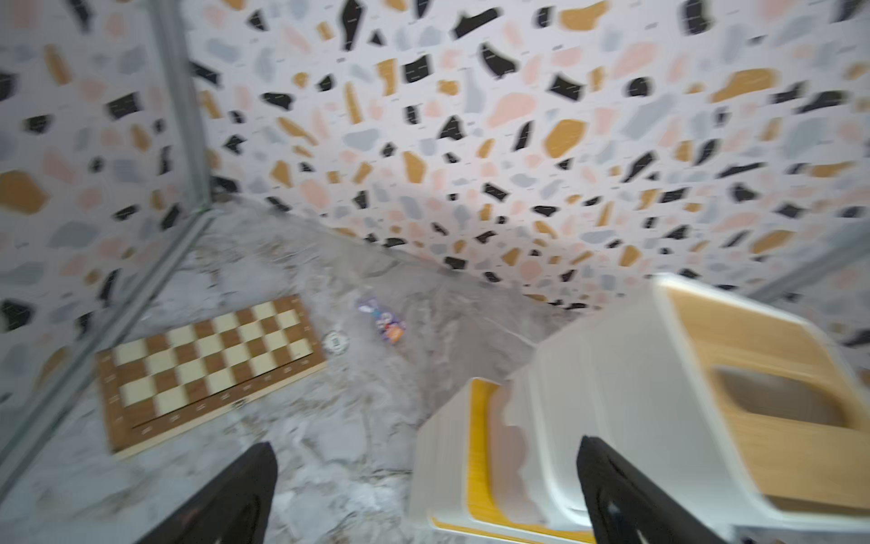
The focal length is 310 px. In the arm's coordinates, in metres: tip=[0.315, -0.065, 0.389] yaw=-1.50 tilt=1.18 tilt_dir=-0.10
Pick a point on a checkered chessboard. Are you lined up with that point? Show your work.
Checkered chessboard: pixel (170, 376)
Spot straight below the gripper: (317, 525)
Offset right in the picture ≈ -0.208 m
Offset up in the picture ≈ 0.136 m
Picture right, in the arm's axes = (cos(yaw), sin(yaw)) = (cos(-1.50), sin(-1.50)) = (0.071, -0.997)
Picture up, in the arm's axes = (-sin(yaw), cos(yaw)) = (0.997, 0.071)
Move = offset right · picture right + offset up · picture up = -0.208 · (0.071, -0.997) + 0.136 · (0.997, 0.071) = (0.121, 0.217) m
Target = tip + move = (0.315, -0.065) + (0.121, 0.217) = (0.436, 0.152) m
Distance to move = √(0.121² + 0.217²) = 0.248 m
Lined up (within 0.02 m)? 0.248 ≥ 0.02, so no
